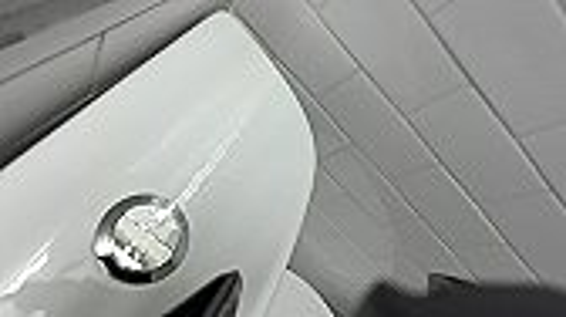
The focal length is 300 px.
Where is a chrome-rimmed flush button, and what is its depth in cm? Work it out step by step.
Pixel: (143, 234)
Endpoints: (141, 197), (141, 281)
Size in pixels = 281 - 197 = 84 px
Actual size ≈ 5.9 cm
Distance = focal length * actual size / size in pixels = 300 * 5.9 / 84 = 21.1 cm
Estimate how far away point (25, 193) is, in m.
0.181
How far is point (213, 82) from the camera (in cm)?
28.5
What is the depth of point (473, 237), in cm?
41.3
